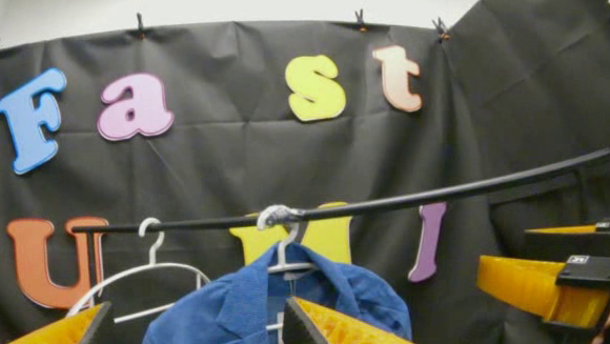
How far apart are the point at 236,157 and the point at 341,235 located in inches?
13.87

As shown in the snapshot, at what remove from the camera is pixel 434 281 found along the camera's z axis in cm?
86.4

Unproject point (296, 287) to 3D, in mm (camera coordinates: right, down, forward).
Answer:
(-4, 176, 433)

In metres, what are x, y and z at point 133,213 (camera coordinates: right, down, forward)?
(-0.418, 0.121, 0.745)

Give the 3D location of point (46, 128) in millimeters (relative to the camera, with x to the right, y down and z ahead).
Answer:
(-708, -137, 725)

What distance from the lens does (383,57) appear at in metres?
1.01

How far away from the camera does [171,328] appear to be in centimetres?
33.7

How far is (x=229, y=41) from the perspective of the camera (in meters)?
0.96

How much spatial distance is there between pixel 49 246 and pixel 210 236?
1.412 feet

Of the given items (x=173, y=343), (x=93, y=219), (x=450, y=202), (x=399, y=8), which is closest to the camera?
(x=173, y=343)

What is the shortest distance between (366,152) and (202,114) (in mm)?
464

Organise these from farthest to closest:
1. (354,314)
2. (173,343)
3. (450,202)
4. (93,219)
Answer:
(450,202), (93,219), (354,314), (173,343)

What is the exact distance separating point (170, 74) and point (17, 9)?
1.99 metres

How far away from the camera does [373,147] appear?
0.92m

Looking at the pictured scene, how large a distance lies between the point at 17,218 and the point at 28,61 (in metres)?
0.61

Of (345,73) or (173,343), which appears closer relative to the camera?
(173,343)

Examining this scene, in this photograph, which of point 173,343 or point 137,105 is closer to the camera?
point 173,343

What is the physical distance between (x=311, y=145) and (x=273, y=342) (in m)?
0.60

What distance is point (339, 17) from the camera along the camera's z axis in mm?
1089

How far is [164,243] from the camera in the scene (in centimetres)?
74.2

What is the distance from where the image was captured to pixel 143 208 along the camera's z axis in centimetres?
75.5

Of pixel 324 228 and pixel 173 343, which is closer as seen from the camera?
pixel 173 343

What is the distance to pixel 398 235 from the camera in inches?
35.13
